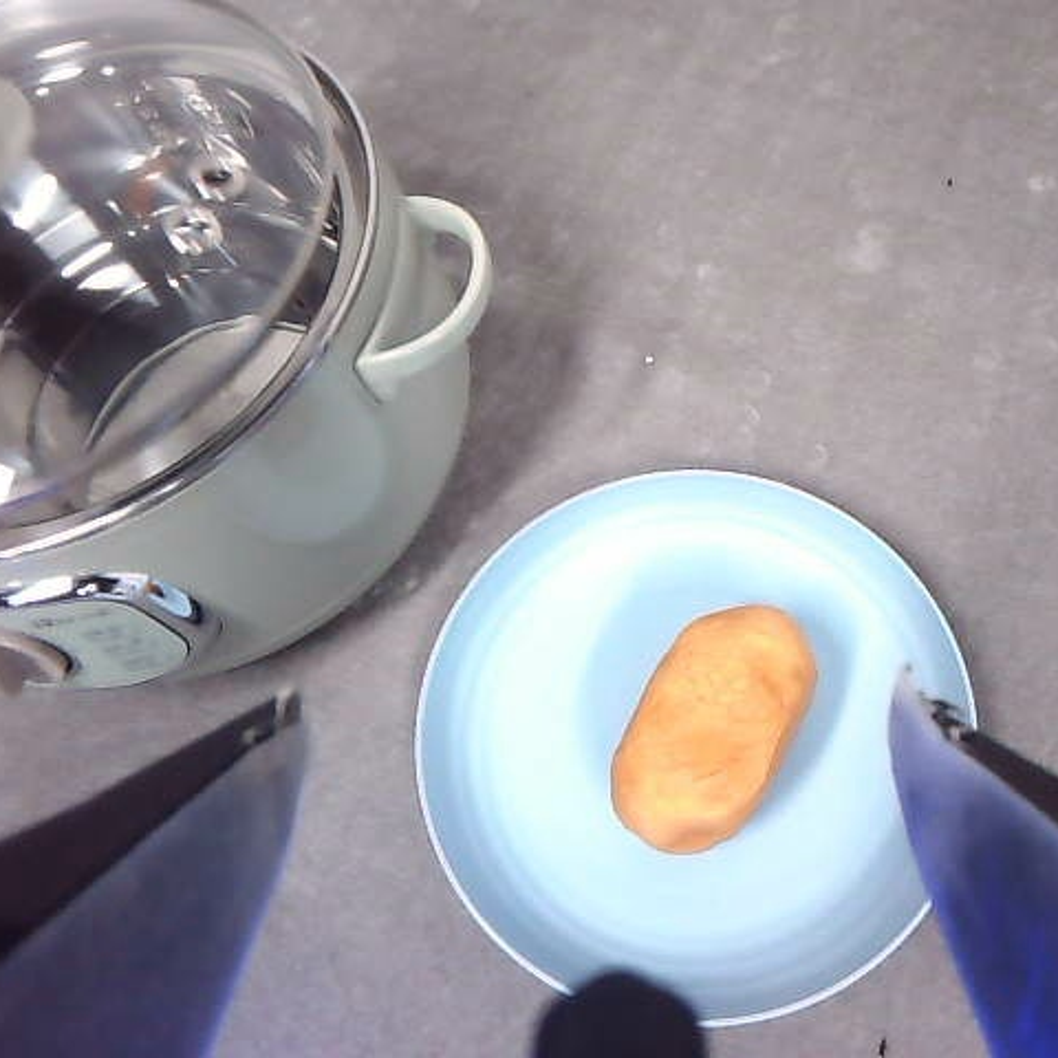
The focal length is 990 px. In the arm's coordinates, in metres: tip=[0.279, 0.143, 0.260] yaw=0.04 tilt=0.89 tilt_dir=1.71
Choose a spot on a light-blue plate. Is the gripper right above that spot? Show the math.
Light-blue plate: pixel (759, 924)
Where the gripper would land: (674, 941)
Error right in the image: about 0.029 m
Error up in the image: about 0.005 m
Image right, in the arm's axes = (cos(yaw), sin(yaw)) = (cos(0.04), sin(0.04)) = (0.999, 0.040)
Image up, in the arm's axes = (-sin(yaw), cos(yaw)) = (-0.040, 0.999)
Move = error right * image right + error up * image up = 0.029 * (0.999, 0.040) + 0.005 * (-0.040, 0.999) = (0.029, 0.006) m
Target = tip + move = (0.279, 0.143) + (0.029, 0.006) = (0.308, 0.149) m
Distance to move = sqrt(0.029^2 + 0.006^2) = 0.030 m
Lined up (within 0.02 m)? 0.030 >= 0.02, so no
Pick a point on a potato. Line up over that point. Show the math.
Potato: pixel (721, 710)
Where the gripper would land: (674, 941)
Error right in the image: about 0.019 m
Error up in the image: about 0.062 m
Image right, in the arm's axes = (cos(yaw), sin(yaw)) = (cos(0.04), sin(0.04)) = (0.999, 0.040)
Image up, in the arm's axes = (-sin(yaw), cos(yaw)) = (-0.040, 0.999)
Move = error right * image right + error up * image up = 0.019 * (0.999, 0.040) + 0.062 * (-0.040, 0.999) = (0.017, 0.063) m
Target = tip + move = (0.279, 0.143) + (0.017, 0.063) = (0.296, 0.206) m
Distance to move = sqrt(0.017^2 + 0.063^2) = 0.065 m
Already lined up (within 0.02 m)? 0.065 >= 0.02, so no
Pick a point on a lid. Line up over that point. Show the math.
Lid: pixel (89, 314)
Where the gripper would land: (674, 941)
Error right in the image: about -0.252 m
Error up in the image: about 0.252 m
Image right, in the arm's axes = (cos(yaw), sin(yaw)) = (cos(0.04), sin(0.04)) = (0.999, 0.040)
Image up, in the arm's axes = (-sin(yaw), cos(yaw)) = (-0.040, 0.999)
Move = error right * image right + error up * image up = -0.252 * (0.999, 0.040) + 0.252 * (-0.040, 0.999) = (-0.262, 0.242) m
Target = tip + move = (0.279, 0.143) + (-0.262, 0.242) = (0.017, 0.385) m
Distance to move = sqrt((-0.262)^2 + 0.242^2) = 0.357 m
Already lined up (within 0.02 m)? 0.357 >= 0.02, so no
